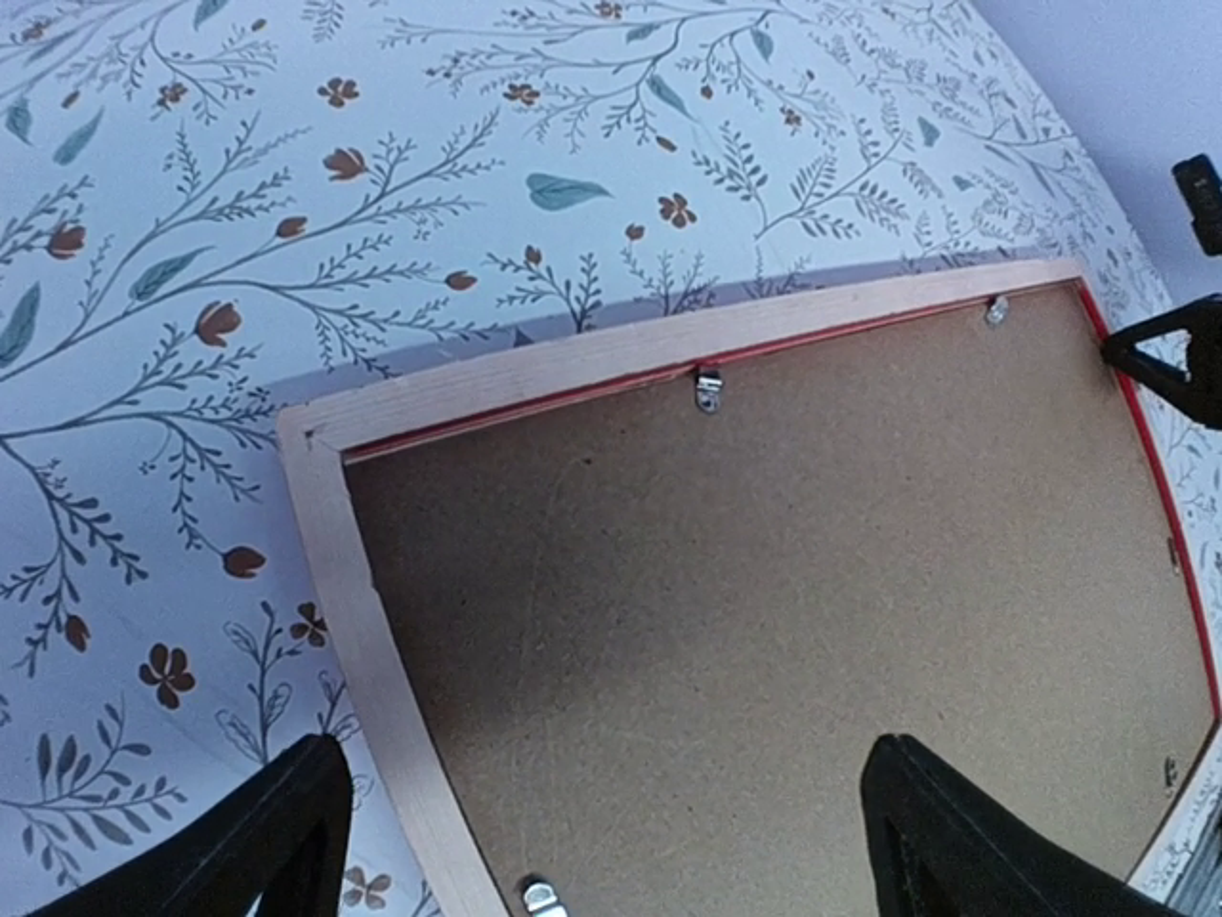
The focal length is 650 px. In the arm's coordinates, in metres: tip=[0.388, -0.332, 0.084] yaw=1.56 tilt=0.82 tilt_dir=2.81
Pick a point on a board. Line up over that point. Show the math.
Board: at (764, 612)
Spot straight below the gripper: (520, 732)
Error right in the image: about 0.073 m
Error up in the image: about 0.033 m
Image right, in the arm's axes = (cos(yaw), sin(yaw)) = (cos(1.56), sin(1.56)) = (0.011, 1.000)
Image up, in the arm's axes = (-sin(yaw), cos(yaw)) = (-1.000, 0.011)
Move = error right * image right + error up * image up = 0.073 * (0.011, 1.000) + 0.033 * (-1.000, 0.011) = (-0.032, 0.073) m
Target = tip + move = (0.388, -0.332) + (-0.032, 0.073) = (0.356, -0.259) m
Length of the move = sqrt((-0.032)^2 + 0.073^2) = 0.080 m
Already lined up (within 0.02 m)? 0.080 >= 0.02, so no
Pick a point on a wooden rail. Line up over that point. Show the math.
Wooden rail: at (573, 363)
Spot straight below the gripper: (520, 732)
Error right in the image: about 0.012 m
Error up in the image: about 0.103 m
Image right, in the arm's axes = (cos(yaw), sin(yaw)) = (cos(1.56), sin(1.56)) = (0.011, 1.000)
Image up, in the arm's axes = (-sin(yaw), cos(yaw)) = (-1.000, 0.011)
Move = error right * image right + error up * image up = 0.012 * (0.011, 1.000) + 0.103 * (-1.000, 0.011) = (-0.103, 0.013) m
Target = tip + move = (0.388, -0.332) + (-0.103, 0.013) = (0.285, -0.319) m
Length of the move = sqrt((-0.103)^2 + 0.013^2) = 0.104 m
Already lined up (within 0.02 m)? 0.104 >= 0.02, so no
